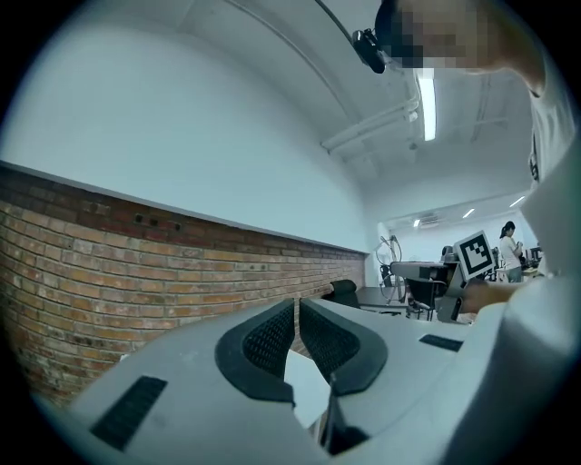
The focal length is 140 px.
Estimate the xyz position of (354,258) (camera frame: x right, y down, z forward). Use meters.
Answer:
(1.042, 0.436, 2.175)

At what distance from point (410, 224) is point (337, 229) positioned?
4.12 metres

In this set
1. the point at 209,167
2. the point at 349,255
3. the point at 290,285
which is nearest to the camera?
the point at 209,167

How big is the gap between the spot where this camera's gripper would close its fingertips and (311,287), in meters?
1.21

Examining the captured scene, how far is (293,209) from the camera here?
1001 mm

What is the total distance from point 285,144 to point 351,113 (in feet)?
4.32

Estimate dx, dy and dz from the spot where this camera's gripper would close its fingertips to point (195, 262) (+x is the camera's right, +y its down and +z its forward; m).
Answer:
(-0.491, 0.098, 0.483)

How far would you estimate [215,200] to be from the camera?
58.9cm

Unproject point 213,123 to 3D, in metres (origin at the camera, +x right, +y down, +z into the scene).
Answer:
(-0.453, -0.626, 0.602)

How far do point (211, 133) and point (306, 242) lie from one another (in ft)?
3.56

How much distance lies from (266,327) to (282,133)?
4.473 feet

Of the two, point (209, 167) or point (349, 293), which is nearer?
point (209, 167)

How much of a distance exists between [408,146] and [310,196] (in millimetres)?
2352

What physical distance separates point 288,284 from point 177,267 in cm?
74.7

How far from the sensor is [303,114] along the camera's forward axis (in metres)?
1.47

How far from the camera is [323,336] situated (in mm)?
77

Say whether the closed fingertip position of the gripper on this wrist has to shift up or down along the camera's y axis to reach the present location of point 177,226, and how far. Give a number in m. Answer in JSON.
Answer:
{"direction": "up", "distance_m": 0.083}

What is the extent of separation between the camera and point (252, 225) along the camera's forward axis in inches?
28.55

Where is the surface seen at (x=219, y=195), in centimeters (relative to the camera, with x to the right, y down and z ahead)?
(-35.4, -17.8, 60.5)

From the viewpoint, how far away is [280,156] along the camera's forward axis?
0.99m

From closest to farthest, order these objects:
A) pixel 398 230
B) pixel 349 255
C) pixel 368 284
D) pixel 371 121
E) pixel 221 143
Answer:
pixel 221 143 < pixel 371 121 < pixel 349 255 < pixel 368 284 < pixel 398 230

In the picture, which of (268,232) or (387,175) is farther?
(387,175)

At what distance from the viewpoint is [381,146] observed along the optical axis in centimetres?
195.4

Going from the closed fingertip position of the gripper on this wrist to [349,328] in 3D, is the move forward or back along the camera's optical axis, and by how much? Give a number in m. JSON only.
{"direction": "back", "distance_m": 0.048}

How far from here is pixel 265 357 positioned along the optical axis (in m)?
0.07

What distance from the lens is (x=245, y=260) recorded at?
803 mm

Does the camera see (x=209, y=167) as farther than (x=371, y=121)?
No
